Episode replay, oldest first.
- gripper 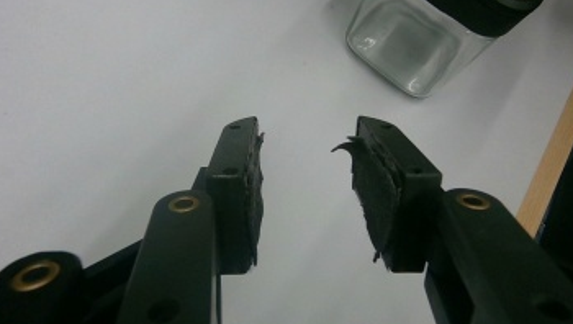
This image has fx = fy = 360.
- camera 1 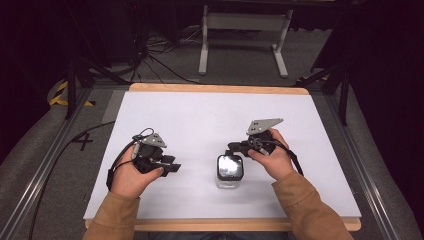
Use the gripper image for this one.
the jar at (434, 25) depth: 18.8 centimetres.
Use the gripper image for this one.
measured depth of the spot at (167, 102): 20.1 centimetres.
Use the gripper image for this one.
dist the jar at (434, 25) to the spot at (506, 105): 10.3 centimetres.
